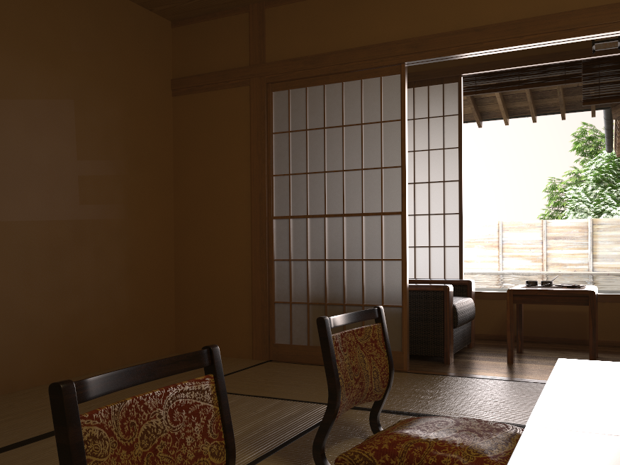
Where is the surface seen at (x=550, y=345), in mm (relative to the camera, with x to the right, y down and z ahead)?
(1905, 895, 4988)

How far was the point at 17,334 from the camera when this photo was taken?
3445 millimetres

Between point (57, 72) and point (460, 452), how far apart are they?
3.17 metres

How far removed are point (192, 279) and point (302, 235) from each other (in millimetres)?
3457

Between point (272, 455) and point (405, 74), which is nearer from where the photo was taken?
point (272, 455)

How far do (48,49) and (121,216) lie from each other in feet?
3.70

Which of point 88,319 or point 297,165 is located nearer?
point 88,319

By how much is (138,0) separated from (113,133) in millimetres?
964

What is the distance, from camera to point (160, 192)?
4.60m

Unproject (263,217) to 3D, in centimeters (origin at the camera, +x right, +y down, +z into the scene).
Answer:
(-32, -10, 438)

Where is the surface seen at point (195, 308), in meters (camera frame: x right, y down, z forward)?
(-0.85, 0.56, 4.63)

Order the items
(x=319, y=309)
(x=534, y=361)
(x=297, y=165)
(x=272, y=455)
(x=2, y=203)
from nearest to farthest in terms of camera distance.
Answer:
(x=272, y=455), (x=2, y=203), (x=534, y=361), (x=319, y=309), (x=297, y=165)

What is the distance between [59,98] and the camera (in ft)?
12.4

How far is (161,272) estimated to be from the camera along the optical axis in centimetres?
458

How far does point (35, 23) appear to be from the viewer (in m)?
3.63

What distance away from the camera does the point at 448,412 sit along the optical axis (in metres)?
2.92

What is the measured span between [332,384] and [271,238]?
2.40 metres

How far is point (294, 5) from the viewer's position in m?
4.33

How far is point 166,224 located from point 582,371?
10.8 ft

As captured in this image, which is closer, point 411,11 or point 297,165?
point 411,11

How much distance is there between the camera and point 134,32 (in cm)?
439

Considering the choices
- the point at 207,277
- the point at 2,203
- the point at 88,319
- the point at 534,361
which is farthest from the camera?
the point at 207,277

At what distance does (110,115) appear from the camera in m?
4.16
